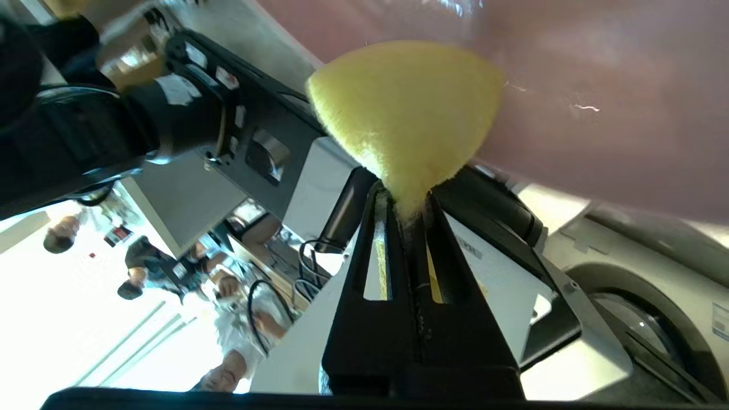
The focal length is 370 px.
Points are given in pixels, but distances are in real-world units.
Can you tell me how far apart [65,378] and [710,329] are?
4.600 meters

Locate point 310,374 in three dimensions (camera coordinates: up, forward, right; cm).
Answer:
(-9.6, 20.8, -3.1)

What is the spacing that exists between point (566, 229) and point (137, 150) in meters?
1.187

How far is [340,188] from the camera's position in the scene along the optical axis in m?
0.388

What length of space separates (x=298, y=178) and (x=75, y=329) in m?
4.050

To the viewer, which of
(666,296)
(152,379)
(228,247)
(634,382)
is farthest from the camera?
(152,379)

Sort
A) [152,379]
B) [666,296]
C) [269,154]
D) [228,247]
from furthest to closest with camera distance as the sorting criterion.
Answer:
[152,379], [228,247], [666,296], [269,154]

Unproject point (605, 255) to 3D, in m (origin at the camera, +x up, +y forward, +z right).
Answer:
(-0.151, 1.099, 0.724)

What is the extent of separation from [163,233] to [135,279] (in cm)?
258.8

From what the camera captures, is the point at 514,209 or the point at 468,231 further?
the point at 514,209

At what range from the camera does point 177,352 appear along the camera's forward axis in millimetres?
3816

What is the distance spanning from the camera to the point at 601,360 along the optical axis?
1.079ft

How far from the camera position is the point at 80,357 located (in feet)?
11.302

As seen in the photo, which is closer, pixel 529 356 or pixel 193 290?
pixel 529 356

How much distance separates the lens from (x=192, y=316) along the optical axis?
3940 millimetres

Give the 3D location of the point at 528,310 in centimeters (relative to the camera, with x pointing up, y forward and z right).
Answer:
(-9.2, 32.4, 14.4)

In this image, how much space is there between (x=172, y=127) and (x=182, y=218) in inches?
51.26

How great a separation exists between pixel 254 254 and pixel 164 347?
2828mm

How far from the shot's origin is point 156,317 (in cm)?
389.2

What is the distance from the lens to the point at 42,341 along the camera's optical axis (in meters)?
3.141

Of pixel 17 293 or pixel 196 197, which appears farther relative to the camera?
pixel 17 293

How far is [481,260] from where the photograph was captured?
34.3 centimetres

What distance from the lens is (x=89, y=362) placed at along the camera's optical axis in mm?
3540
